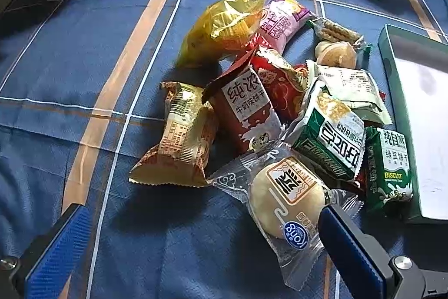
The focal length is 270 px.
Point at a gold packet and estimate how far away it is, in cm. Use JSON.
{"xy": [177, 161], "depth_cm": 19.3}
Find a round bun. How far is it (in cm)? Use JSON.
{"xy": [266, 196], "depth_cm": 16.9}
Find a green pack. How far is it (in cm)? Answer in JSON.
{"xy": [389, 183], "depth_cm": 16.7}
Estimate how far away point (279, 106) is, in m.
0.24
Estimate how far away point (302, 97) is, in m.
0.23
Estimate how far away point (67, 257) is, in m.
0.09
